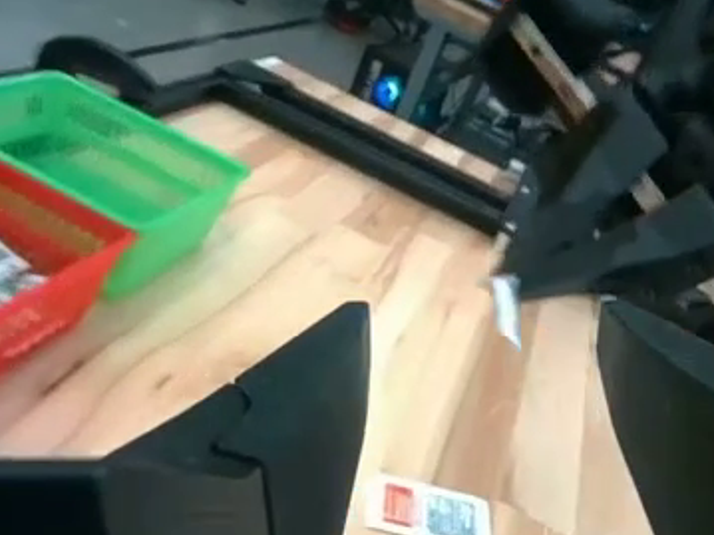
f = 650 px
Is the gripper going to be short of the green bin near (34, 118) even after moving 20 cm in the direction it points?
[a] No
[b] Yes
b
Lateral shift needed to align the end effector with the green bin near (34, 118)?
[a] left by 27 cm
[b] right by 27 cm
a
